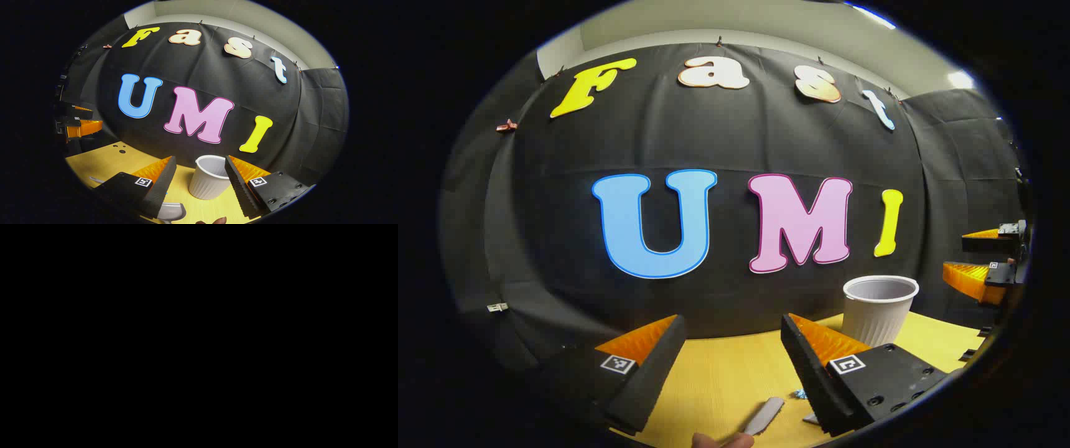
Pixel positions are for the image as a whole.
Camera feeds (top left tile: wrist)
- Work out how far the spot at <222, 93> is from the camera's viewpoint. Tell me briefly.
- Measured from the camera, the spot at <222, 93> is 43.8cm away.
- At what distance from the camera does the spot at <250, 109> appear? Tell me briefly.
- From the viewpoint of this photo, the spot at <250, 109> is 44.6cm away.
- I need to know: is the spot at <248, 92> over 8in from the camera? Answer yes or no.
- yes
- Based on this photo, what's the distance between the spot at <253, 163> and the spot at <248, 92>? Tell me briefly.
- The distance from the spot at <253, 163> to the spot at <248, 92> is 50.0cm.
